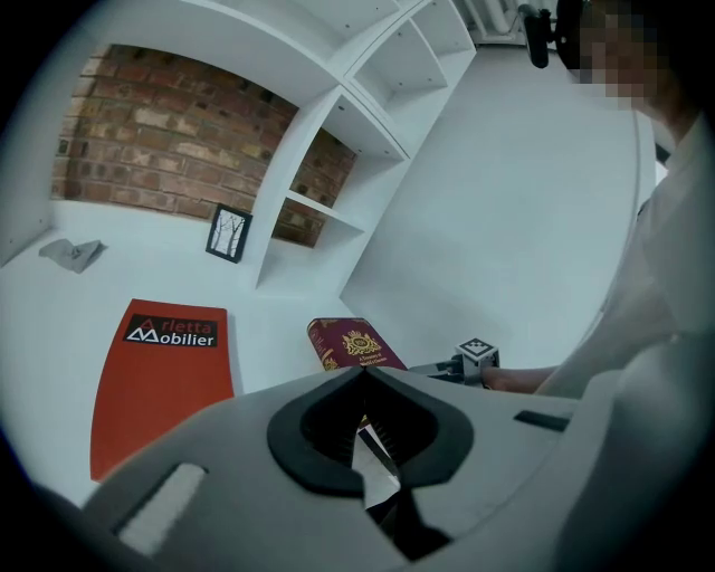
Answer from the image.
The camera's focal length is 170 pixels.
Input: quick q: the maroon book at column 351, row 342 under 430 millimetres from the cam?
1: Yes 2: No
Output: 1
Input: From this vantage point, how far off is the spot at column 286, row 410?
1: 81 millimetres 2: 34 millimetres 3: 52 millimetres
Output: 3
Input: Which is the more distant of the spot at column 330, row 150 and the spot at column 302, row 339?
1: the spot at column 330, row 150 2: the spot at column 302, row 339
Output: 1
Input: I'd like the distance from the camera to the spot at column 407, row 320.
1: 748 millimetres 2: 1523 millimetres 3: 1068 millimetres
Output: 1
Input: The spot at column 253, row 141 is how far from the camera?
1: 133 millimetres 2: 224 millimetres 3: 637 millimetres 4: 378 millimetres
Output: 4
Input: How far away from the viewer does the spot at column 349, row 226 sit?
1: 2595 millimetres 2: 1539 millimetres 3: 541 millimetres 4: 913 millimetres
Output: 3
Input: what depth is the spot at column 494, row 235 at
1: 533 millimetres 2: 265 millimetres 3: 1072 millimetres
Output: 1
